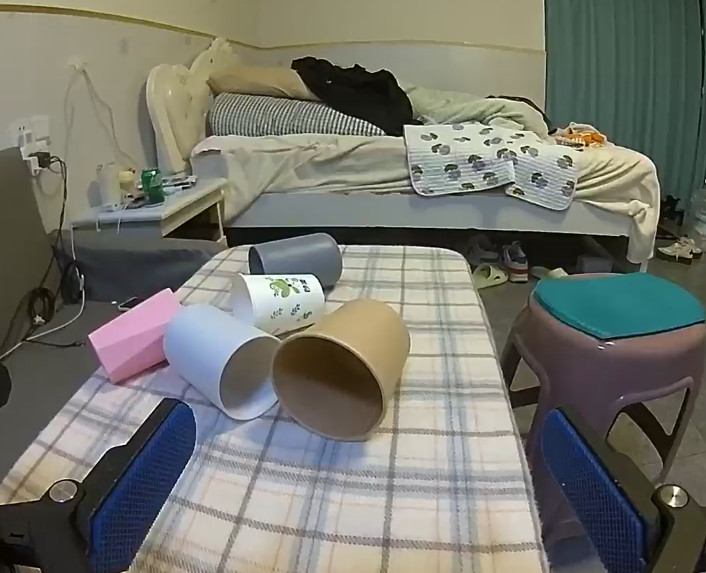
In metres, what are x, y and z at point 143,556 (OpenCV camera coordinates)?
(-0.130, 0.164, 0.191)

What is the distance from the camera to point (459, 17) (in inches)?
95.74

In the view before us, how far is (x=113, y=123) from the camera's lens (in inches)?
50.26

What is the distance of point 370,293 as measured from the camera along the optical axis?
1.675ft

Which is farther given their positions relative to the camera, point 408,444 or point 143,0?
point 143,0

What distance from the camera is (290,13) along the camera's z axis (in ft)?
8.27

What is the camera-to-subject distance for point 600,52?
2.36 m

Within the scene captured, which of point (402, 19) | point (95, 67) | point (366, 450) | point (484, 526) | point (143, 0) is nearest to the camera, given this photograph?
point (484, 526)

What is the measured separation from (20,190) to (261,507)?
3.421 feet

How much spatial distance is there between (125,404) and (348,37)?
9.620 feet

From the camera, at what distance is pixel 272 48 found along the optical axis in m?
2.64

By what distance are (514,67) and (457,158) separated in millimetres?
1719

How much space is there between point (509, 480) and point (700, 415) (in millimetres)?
1108

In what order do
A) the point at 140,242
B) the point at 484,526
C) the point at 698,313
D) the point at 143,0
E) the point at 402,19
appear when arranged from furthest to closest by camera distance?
the point at 402,19
the point at 143,0
the point at 140,242
the point at 698,313
the point at 484,526

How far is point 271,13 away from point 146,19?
1.50 m

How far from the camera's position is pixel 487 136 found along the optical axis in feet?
4.90

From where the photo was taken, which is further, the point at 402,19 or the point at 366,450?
the point at 402,19

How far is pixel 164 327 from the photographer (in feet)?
1.18

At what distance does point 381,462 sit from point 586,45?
130.77 inches

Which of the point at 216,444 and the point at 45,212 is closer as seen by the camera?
the point at 216,444

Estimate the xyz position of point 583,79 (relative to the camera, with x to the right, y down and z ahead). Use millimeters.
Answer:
(1706, -1556, 2484)

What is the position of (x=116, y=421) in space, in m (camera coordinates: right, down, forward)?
(-0.202, 0.115, 0.301)

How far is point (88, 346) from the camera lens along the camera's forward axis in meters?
0.76
